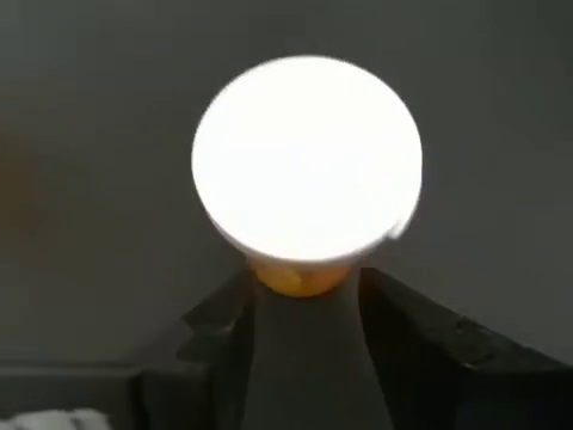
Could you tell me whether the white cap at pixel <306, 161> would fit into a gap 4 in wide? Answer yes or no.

Yes

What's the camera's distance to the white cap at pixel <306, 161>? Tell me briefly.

Somewhere near 3.0 in.

